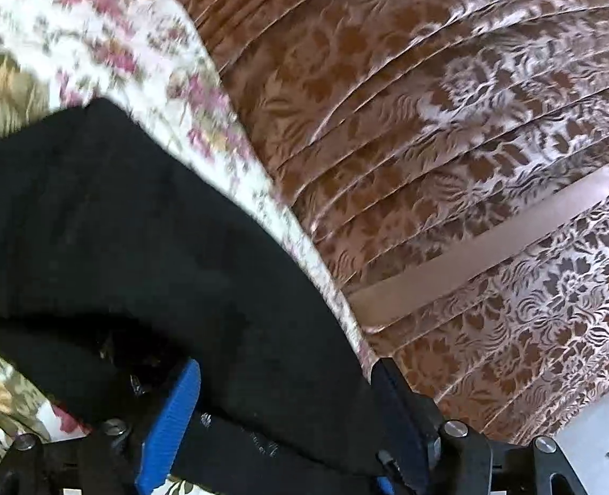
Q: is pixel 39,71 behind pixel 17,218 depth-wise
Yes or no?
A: yes
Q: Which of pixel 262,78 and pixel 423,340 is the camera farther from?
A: Looks like pixel 423,340.
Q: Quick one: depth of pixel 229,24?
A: Maybe 481 mm.
